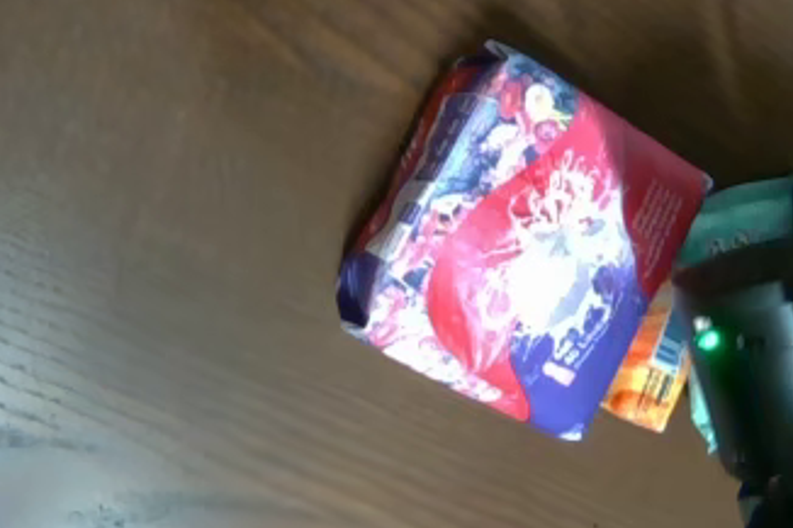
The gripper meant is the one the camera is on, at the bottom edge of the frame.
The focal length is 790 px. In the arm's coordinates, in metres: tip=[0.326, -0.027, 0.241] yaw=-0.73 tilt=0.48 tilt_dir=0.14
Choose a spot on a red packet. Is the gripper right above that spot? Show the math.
Red packet: at (529, 239)
Spot straight below the gripper: (172, 267)
Error right in the picture ≈ 0.131 m
Error up in the picture ≈ 0.015 m
Picture right, in the arm's axes = (cos(yaw), sin(yaw)) = (cos(-0.73), sin(-0.73)) = (0.745, -0.667)
Picture up, in the arm's axes = (-sin(yaw), cos(yaw)) = (0.667, 0.745)
Move = error right × picture right + error up × picture up = 0.131 × (0.745, -0.667) + 0.015 × (0.667, 0.745) = (0.108, -0.076) m
Target = tip + move = (0.326, -0.027) + (0.108, -0.076) = (0.434, -0.103) m
Distance to move = √(0.108² + (-0.076)²) = 0.132 m
Lined up (within 0.02 m)? 0.132 ≥ 0.02, so no
